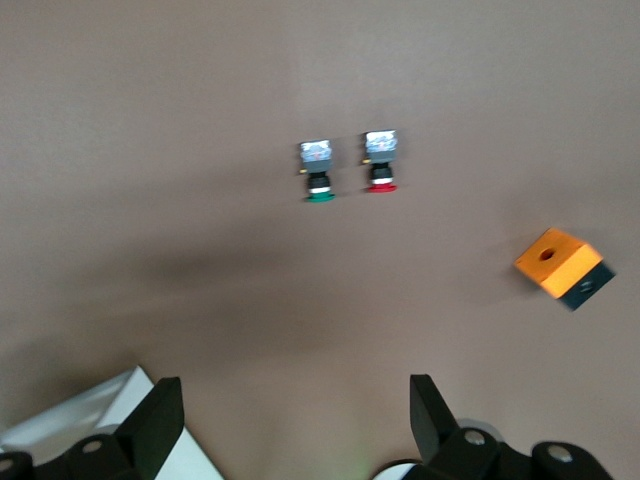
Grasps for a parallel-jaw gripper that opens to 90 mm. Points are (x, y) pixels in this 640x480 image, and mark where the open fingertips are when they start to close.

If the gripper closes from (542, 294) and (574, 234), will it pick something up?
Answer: Yes

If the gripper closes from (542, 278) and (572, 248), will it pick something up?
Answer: No

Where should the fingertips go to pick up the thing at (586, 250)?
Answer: [[540, 292], [583, 240]]

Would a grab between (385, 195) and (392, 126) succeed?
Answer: Yes

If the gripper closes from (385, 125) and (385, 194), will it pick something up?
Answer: Yes

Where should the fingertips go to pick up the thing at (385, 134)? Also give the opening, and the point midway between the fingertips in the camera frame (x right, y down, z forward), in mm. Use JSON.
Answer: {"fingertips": [[356, 162], [399, 160]], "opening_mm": 57, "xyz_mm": [73, -105, 508]}

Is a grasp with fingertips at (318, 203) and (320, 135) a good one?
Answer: Yes

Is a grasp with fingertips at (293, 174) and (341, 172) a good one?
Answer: Yes

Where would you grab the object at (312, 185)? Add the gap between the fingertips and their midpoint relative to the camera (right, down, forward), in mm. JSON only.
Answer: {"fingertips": [[297, 171], [338, 167]], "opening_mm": 54, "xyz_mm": [-6, -94, 510]}

